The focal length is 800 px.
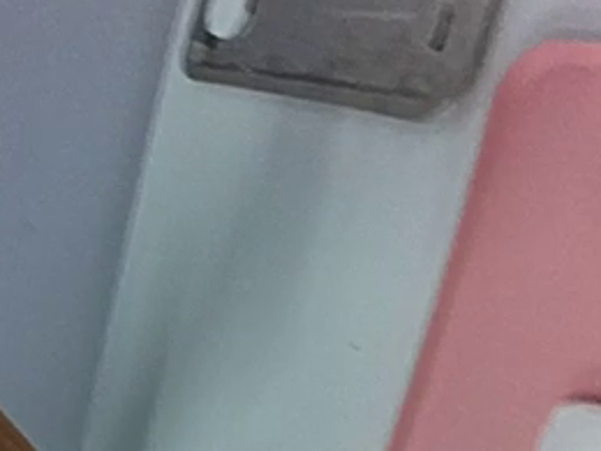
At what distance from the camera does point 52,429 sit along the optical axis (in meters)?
0.735

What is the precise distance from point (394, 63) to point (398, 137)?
0.049 m

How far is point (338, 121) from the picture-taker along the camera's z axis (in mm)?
520

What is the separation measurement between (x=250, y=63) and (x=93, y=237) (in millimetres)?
246

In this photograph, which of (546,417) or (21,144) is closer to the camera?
(546,417)

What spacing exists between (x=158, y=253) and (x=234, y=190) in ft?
0.382

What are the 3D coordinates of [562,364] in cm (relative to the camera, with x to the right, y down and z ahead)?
(11.9, 5.9, 34.4)

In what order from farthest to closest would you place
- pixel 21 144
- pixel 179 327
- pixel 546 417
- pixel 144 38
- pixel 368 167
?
pixel 144 38, pixel 21 144, pixel 179 327, pixel 368 167, pixel 546 417

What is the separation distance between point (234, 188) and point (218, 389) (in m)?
0.152

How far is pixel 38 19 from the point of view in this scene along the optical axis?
69.5 cm

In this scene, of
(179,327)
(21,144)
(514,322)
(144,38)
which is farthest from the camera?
(144,38)

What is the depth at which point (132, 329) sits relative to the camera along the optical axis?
0.693 m

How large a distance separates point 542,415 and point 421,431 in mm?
76

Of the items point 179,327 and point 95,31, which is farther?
point 95,31

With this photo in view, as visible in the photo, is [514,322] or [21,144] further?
[21,144]

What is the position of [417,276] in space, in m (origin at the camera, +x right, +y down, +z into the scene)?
(0.064, 0.027, 0.433)

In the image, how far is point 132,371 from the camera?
2.221ft

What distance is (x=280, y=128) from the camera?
0.569 meters

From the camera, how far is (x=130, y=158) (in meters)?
0.760

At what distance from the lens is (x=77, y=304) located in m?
0.742

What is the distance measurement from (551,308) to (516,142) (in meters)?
0.088

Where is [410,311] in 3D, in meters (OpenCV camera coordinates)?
(0.060, 0.046, 0.430)

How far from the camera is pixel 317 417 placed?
0.471 meters
